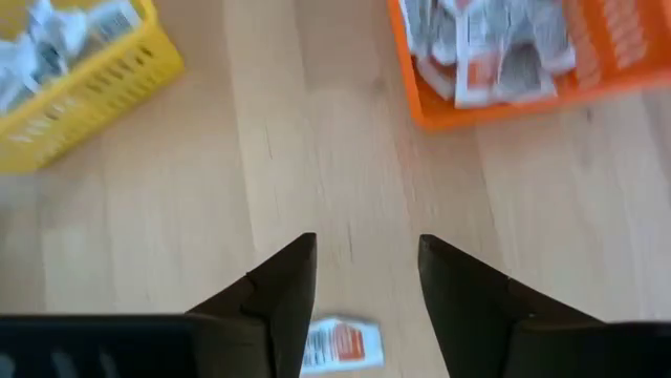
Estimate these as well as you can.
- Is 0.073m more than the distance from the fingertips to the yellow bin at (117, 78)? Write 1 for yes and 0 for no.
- 0
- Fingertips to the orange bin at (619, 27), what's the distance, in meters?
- About 0.180m from the orange bin at (619, 27).
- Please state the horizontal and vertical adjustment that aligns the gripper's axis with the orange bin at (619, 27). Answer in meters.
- Shift 0.133m right and 0.076m up.
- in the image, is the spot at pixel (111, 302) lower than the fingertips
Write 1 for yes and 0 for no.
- 1.
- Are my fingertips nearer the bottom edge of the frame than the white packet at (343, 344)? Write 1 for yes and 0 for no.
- 0.
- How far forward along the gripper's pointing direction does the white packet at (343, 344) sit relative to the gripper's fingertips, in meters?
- Roughly 0.054m.
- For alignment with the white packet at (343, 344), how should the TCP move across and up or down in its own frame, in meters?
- Move the gripper 0.008m left and 0.090m down.
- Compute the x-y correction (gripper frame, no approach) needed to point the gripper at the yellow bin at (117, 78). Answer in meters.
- Move 0.130m left and 0.052m up.
